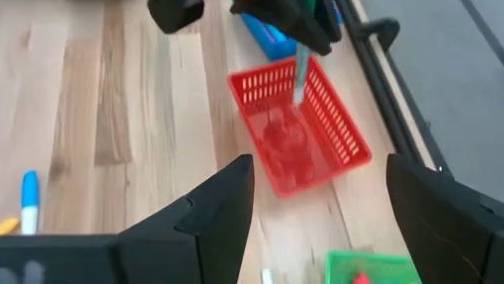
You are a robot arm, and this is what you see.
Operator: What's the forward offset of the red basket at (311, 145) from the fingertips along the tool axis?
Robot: 0.264 m.
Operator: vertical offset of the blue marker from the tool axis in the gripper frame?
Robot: 0.124 m down.
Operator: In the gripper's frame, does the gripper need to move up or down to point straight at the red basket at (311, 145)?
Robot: Down.
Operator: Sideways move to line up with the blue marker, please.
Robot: 0.276 m to the left.
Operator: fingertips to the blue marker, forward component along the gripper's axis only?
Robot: 0.183 m.
